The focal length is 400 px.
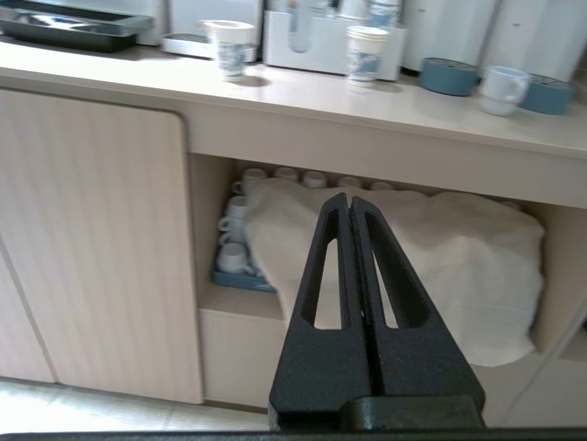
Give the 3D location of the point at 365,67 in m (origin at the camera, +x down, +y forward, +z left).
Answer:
(-0.292, 0.756, -0.137)

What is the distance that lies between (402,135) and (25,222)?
0.745 m

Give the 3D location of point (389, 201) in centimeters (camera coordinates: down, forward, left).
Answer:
(-4.6, 96.2, -23.5)

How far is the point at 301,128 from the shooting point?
649mm

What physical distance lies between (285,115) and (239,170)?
1.445ft

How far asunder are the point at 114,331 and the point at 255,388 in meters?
0.386

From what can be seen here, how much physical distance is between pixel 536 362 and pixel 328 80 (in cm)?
79.3

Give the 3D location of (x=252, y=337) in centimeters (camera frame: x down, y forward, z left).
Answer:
(27.5, 94.9, 9.7)

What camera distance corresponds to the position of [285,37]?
2.624ft

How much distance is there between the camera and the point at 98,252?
2.746ft

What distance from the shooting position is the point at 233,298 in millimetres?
949

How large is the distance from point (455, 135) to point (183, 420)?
39.40 inches

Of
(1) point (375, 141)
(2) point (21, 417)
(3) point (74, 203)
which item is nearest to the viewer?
(1) point (375, 141)

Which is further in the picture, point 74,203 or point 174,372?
point 174,372

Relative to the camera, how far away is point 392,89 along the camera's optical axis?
79.5cm

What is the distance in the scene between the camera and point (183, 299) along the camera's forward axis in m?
0.885

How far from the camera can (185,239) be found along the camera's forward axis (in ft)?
2.598

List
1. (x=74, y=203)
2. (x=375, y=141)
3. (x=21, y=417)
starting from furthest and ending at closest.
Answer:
(x=21, y=417), (x=74, y=203), (x=375, y=141)

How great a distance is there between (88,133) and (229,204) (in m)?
0.372

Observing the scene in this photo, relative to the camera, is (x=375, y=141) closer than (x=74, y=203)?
Yes

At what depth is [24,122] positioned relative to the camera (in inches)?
27.48

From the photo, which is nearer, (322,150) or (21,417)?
(322,150)

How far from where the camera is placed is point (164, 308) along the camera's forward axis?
0.907 metres
